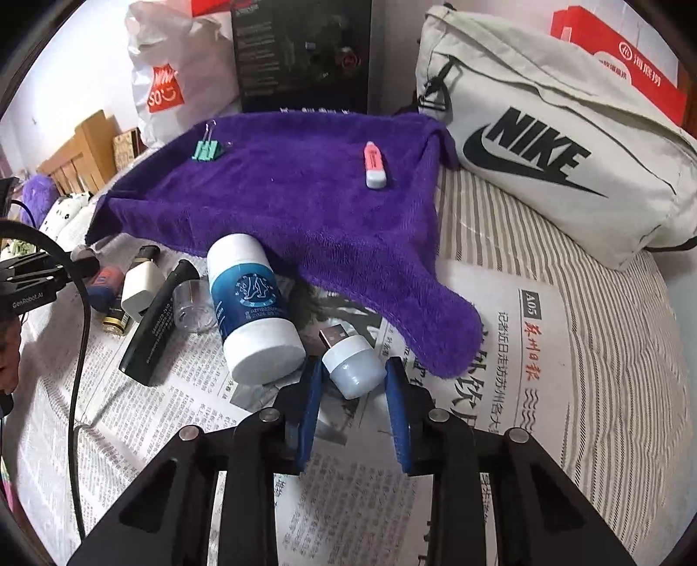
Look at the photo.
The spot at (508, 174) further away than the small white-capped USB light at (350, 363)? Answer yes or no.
yes

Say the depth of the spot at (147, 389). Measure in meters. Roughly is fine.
approx. 0.11m

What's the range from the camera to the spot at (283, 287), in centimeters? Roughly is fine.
approx. 16cm

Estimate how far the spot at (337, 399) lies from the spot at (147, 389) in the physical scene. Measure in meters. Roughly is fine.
approx. 0.11m

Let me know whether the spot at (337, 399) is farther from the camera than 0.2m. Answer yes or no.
no

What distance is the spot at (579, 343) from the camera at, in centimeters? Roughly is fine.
approx. 13cm

